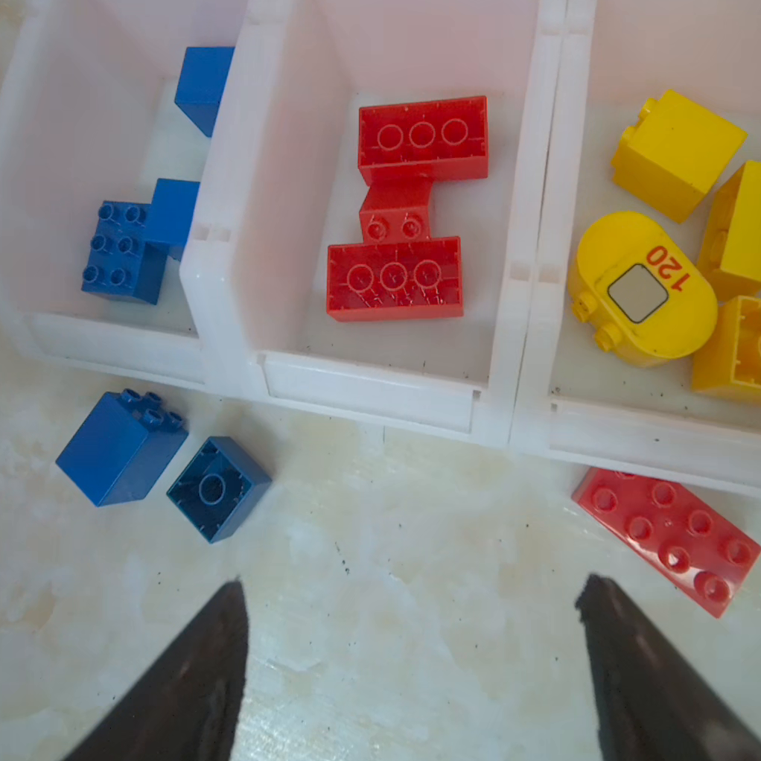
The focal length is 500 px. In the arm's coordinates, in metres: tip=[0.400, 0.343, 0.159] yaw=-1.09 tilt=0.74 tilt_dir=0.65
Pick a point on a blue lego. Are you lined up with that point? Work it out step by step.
Blue lego: pixel (221, 483)
Spot straight below the gripper: (457, 533)
Gap right in the picture ≈ -0.107 m
Gap up in the picture ≈ 0.020 m
Picture right, in the arm's axes = (cos(yaw), sin(yaw)) = (cos(-1.09), sin(-1.09)) = (0.462, -0.887)
Picture up, in the arm's axes = (-sin(yaw), cos(yaw)) = (0.887, 0.462)
Move = gap right × picture right + gap up × picture up = -0.107 × (0.462, -0.887) + 0.020 × (0.887, 0.462) = (-0.032, 0.104) m
New position = tip + move = (0.400, 0.343) + (-0.032, 0.104) = (0.368, 0.447) m
Distance to move = √((-0.032)² + 0.104²) = 0.109 m
Lined up (within 0.02 m)? 0.109 ≥ 0.02, so no
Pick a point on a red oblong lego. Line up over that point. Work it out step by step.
Red oblong lego: pixel (424, 139)
Spot straight below the gripper: (457, 533)
Gap right in the picture ≈ -0.012 m
Gap up in the picture ≈ 0.176 m
Picture right, in the arm's axes = (cos(yaw), sin(yaw)) = (cos(-1.09), sin(-1.09)) = (0.462, -0.887)
Picture up, in the arm's axes = (-sin(yaw), cos(yaw)) = (0.887, 0.462)
Move = gap right × picture right + gap up × picture up = -0.012 × (0.462, -0.887) + 0.176 × (0.887, 0.462) = (0.151, 0.092) m
New position = tip + move = (0.400, 0.343) + (0.151, 0.092) = (0.551, 0.435) m
Distance to move = √(0.151² + 0.092²) = 0.177 m
Lined up before moving (within 0.02 m)? 0.177 ≥ 0.02, so no
